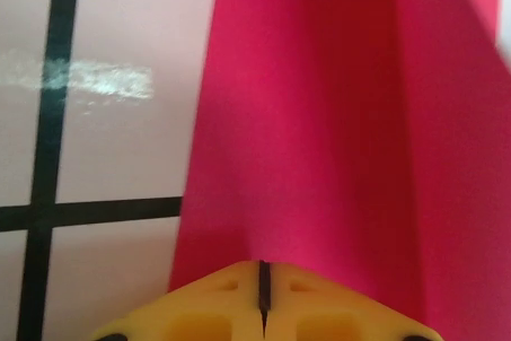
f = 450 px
How far is the paper at column 351, row 75 from where the fingertips are, in centimetres?
About 5.3 cm.
